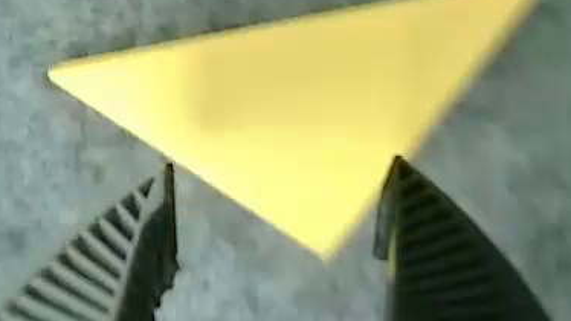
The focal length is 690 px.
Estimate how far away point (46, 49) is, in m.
0.143
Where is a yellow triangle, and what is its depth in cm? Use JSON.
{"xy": [264, 92], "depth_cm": 14.1}
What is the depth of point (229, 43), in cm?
14.0
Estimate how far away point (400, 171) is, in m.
0.124
